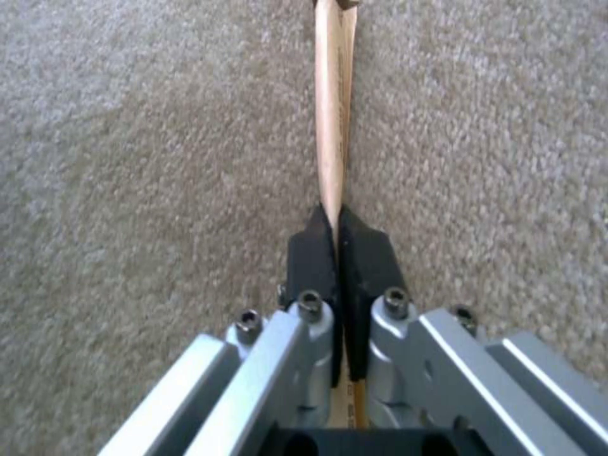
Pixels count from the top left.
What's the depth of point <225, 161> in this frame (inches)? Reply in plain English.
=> The distance between the lens and point <225, 161> is 5.0in.
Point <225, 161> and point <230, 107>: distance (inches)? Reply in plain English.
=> The straight-line distance between point <225, 161> and point <230, 107> is 0.8in.
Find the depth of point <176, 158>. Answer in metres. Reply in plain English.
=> Point <176, 158> lies at roughly 0.131m from the camera.
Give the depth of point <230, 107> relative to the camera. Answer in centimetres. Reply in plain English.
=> Seen from the camera, point <230, 107> lies at a depth of 13.4cm.
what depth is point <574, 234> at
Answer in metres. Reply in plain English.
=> Along the camera's viewing axis, point <574, 234> is 0.102m out.
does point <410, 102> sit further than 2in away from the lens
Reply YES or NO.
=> YES
